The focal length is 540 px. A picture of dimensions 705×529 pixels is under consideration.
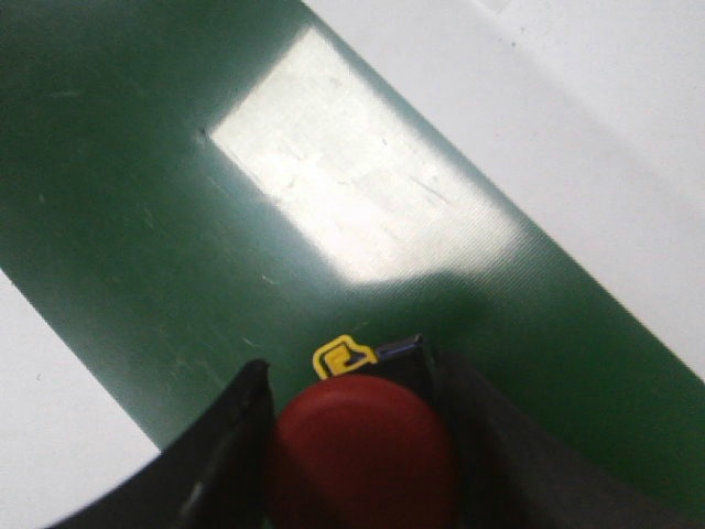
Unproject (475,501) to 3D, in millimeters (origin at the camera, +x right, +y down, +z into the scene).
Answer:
(20, 41, 89)

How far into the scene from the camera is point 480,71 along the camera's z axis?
0.27 m

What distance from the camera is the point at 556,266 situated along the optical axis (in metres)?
0.18

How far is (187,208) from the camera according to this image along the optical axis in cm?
20.2

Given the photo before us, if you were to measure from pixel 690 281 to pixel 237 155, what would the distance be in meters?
0.21

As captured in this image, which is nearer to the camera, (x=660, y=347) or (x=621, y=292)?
(x=660, y=347)

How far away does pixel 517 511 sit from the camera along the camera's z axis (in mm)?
65

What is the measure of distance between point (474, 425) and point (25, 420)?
0.877 feet

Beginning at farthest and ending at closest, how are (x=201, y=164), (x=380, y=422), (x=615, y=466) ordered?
(x=201, y=164) > (x=615, y=466) > (x=380, y=422)

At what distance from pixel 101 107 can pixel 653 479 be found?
234mm

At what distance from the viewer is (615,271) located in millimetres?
251

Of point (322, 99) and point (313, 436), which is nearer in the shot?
point (313, 436)

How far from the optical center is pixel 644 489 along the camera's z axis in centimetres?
17.7

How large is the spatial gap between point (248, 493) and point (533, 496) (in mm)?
47

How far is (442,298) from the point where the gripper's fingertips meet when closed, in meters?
0.08

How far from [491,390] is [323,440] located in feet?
0.10

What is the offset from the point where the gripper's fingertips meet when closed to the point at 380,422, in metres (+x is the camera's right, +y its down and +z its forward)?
(0.003, -0.001, -0.018)

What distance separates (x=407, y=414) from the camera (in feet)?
0.33

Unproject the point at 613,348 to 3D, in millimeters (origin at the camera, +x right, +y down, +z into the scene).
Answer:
(87, 32, 180)

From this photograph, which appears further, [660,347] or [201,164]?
[201,164]

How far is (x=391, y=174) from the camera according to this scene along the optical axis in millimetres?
194

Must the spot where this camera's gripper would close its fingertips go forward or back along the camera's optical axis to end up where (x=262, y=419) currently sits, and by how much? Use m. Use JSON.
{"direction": "back", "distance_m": 0.018}

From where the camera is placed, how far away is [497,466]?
0.247 ft

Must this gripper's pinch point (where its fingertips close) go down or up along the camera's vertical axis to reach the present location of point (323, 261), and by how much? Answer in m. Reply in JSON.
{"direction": "up", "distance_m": 0.028}

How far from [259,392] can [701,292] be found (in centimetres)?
23.1

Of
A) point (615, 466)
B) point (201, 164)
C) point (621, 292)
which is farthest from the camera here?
point (621, 292)

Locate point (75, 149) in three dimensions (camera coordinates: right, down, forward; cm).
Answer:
(-10.4, -3.9, 20.8)
